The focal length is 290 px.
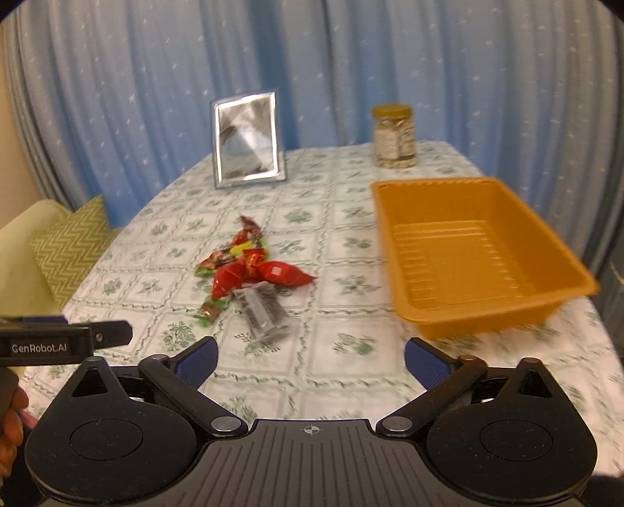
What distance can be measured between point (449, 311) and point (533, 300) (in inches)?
3.22

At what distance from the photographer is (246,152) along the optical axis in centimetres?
59.6

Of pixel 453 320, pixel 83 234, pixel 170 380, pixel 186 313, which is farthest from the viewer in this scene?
pixel 83 234

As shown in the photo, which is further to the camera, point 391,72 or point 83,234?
point 83,234

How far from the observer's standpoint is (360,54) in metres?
0.683

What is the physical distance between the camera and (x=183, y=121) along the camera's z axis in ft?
2.775

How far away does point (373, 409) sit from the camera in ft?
0.709

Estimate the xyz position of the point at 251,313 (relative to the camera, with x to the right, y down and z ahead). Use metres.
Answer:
(-0.061, 0.045, 0.299)

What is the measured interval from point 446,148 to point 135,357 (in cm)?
83.7

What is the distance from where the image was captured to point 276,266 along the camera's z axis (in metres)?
0.338

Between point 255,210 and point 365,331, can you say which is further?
point 255,210

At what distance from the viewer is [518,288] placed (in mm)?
285

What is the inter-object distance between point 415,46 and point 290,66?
0.366m

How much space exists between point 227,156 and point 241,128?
72mm

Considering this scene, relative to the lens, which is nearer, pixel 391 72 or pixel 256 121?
pixel 256 121

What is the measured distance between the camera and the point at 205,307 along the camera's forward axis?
1.072 feet

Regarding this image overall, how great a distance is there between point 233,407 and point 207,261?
0.221m

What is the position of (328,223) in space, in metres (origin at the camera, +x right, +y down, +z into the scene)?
(0.028, -0.073, 0.457)

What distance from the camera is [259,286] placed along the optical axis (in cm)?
33.5

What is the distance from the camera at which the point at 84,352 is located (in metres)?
0.123

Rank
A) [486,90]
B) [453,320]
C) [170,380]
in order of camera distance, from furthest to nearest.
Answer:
[486,90], [453,320], [170,380]

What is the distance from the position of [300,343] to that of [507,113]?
97.4 cm

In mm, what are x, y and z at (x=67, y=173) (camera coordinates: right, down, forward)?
(-1129, -446, 950)
